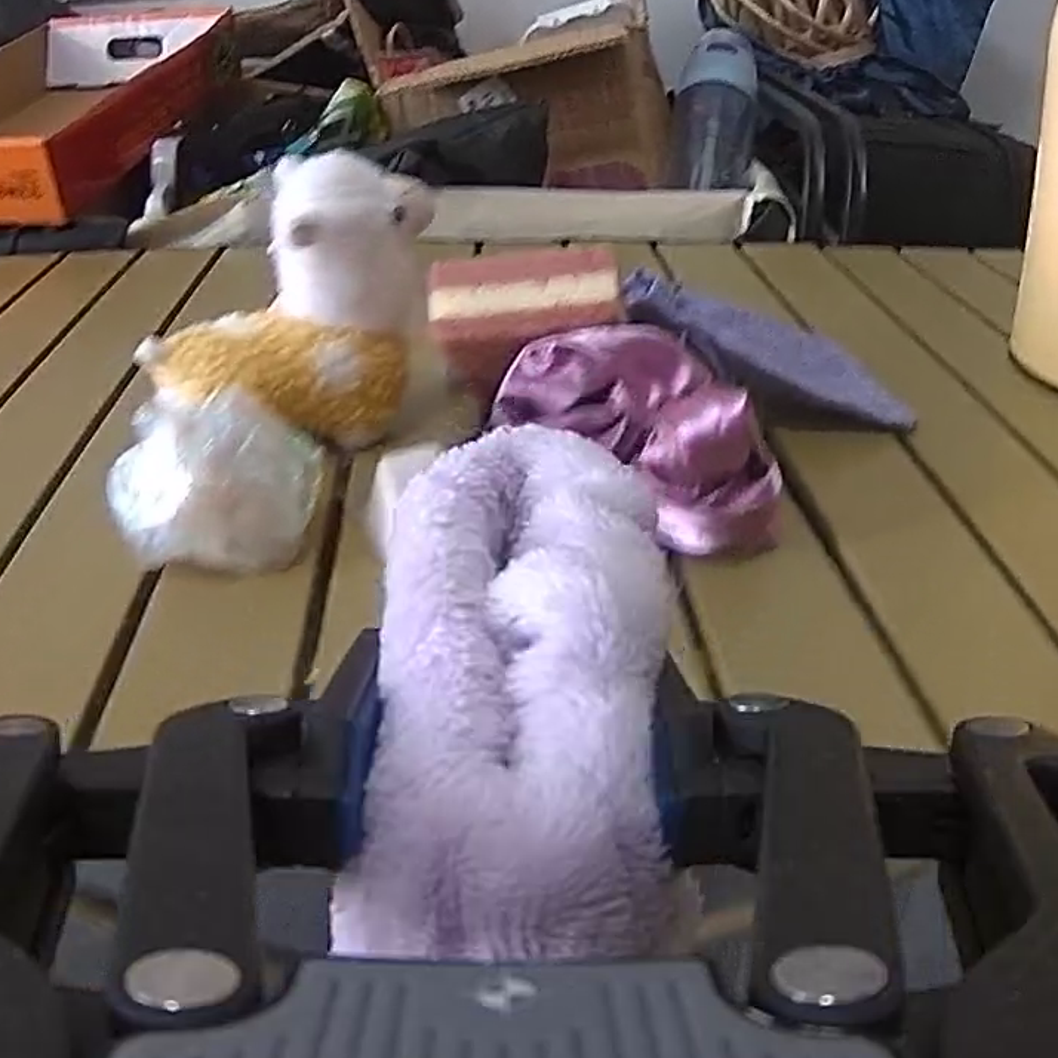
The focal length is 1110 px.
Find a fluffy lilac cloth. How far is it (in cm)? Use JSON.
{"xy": [513, 834], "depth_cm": 10.0}
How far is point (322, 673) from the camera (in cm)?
31.5
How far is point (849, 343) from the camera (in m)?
0.578
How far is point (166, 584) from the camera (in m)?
0.360
